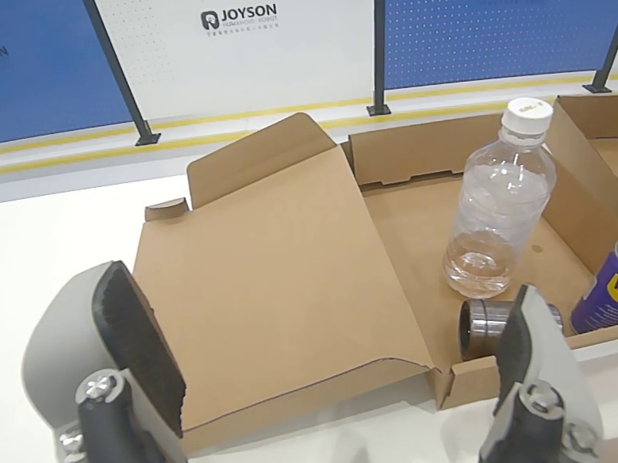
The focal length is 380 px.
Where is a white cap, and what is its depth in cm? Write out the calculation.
Location: (527, 115)
Edges: (505, 110), (549, 122)
Apparent span = sqrt((549 - 505)**2 + (122 - 110)**2) = 46 px
Physical span ~ 2.9 cm
Distance from the camera = focal length * physical span / apparent span = 380 * 2.9 / 46 = 24.0 cm
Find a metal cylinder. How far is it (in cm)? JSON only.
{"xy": [481, 319], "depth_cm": 29.7}
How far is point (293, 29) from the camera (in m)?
1.993
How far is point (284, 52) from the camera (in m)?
2.073
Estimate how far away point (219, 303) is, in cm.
35.7
